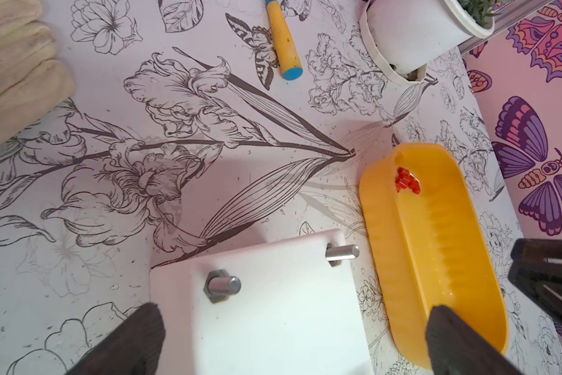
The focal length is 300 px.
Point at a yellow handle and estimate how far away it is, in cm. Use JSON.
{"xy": [283, 40], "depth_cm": 36.4}
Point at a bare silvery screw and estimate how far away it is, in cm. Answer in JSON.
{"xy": [221, 284], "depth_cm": 14.5}
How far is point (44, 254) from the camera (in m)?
0.198
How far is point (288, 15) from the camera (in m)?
0.416
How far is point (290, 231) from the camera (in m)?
0.311
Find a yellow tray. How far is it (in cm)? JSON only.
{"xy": [427, 240], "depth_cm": 43.5}
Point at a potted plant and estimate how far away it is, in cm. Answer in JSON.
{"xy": [436, 5], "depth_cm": 40.9}
